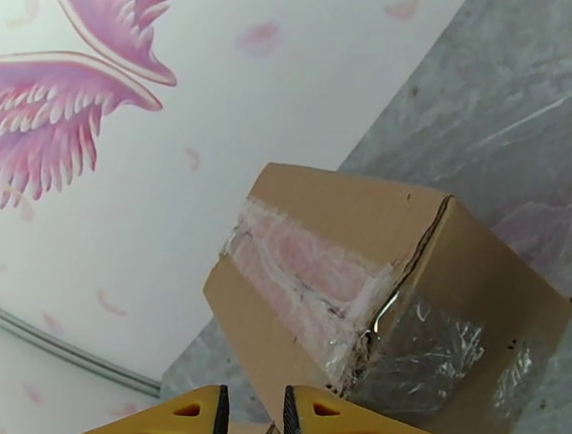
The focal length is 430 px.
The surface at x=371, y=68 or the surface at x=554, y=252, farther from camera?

the surface at x=371, y=68

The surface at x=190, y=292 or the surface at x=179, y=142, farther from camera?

the surface at x=190, y=292

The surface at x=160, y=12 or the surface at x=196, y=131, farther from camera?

the surface at x=196, y=131

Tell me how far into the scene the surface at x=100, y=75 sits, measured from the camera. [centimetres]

52.4 centimeters

